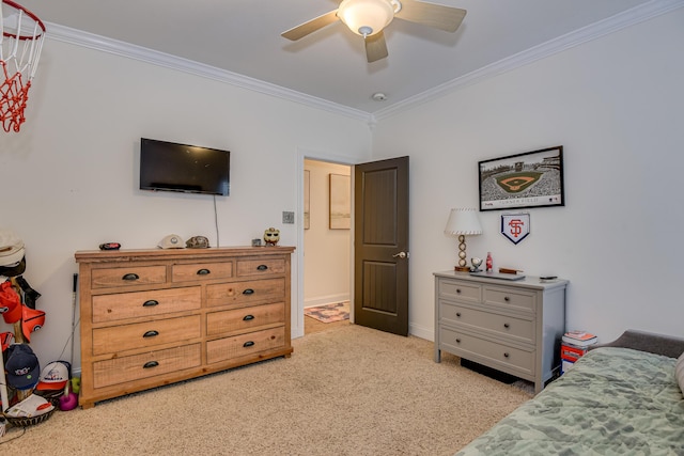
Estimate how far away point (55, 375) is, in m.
2.34
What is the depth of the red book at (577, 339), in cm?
247.6
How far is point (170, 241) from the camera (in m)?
2.81
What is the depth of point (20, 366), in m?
2.18
